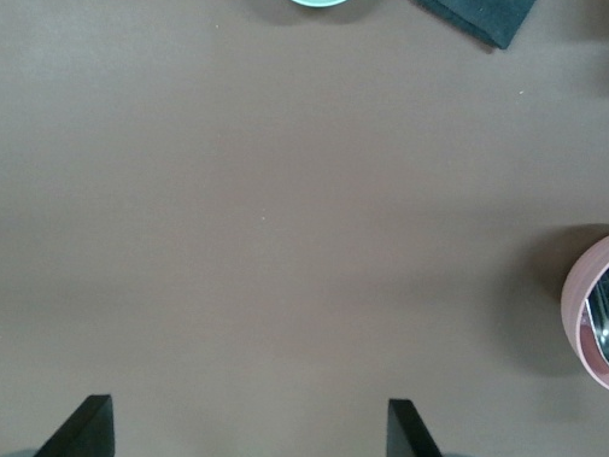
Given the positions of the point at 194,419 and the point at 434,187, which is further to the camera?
the point at 194,419

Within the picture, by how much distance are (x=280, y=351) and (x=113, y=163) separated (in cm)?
30.3

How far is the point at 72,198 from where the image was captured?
531 mm

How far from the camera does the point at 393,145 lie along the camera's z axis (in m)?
0.524

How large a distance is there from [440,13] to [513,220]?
24.2 centimetres

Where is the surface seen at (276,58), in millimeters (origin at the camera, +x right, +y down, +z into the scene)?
(-30, -180, 497)

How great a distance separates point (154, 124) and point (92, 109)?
71 mm

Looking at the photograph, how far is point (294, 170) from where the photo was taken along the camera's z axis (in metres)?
0.528

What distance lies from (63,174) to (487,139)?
1.575ft

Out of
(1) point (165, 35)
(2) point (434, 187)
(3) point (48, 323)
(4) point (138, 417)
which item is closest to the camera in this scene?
(1) point (165, 35)

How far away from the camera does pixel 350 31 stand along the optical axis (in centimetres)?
49.2

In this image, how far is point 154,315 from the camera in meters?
0.572

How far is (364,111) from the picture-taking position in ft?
1.685

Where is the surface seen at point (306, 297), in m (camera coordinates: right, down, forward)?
(0.002, 0.084, 0.570)

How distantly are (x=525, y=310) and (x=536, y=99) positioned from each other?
9.84 inches

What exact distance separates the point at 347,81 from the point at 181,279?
0.299 meters

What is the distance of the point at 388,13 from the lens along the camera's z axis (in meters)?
0.488

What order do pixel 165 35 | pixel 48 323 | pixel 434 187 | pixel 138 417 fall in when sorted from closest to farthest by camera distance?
pixel 165 35, pixel 434 187, pixel 48 323, pixel 138 417

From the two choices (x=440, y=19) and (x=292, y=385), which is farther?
(x=292, y=385)

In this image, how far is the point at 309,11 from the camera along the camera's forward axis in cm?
48.6

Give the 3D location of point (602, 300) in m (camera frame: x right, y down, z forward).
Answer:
(0.329, 0.080, 0.524)

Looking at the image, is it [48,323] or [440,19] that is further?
[48,323]

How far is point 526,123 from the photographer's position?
521 mm
